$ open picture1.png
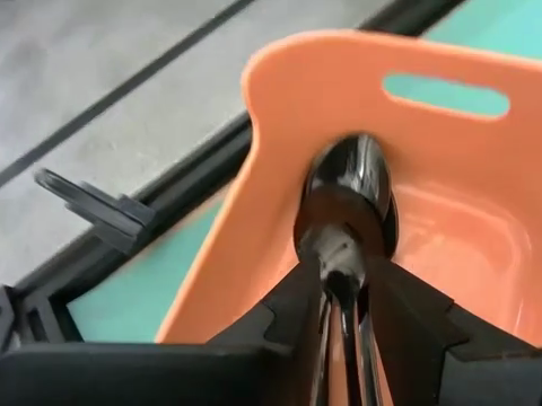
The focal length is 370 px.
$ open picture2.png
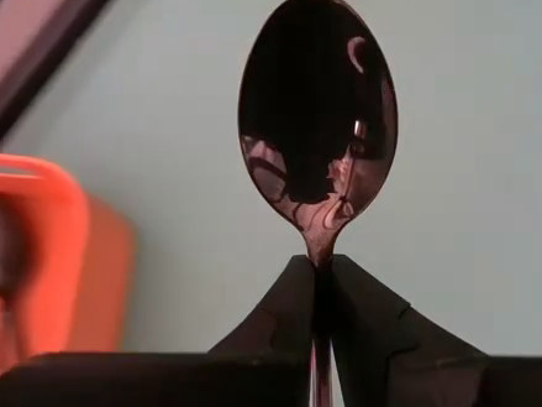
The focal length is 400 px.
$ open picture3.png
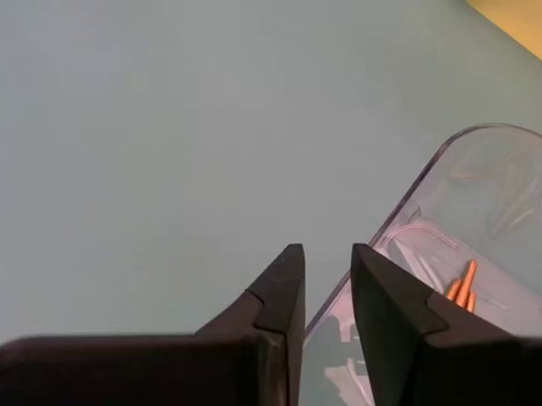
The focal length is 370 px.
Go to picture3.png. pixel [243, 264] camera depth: 9.4 inches
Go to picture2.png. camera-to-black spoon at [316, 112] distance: 3.7 inches
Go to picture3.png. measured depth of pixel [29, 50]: 11.7 inches
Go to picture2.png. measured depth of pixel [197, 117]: 11.2 inches
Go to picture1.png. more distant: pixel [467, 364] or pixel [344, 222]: pixel [344, 222]
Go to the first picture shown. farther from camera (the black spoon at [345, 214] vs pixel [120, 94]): pixel [120, 94]
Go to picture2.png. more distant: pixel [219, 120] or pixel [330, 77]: pixel [219, 120]
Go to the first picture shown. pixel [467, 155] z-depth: 6.0 inches
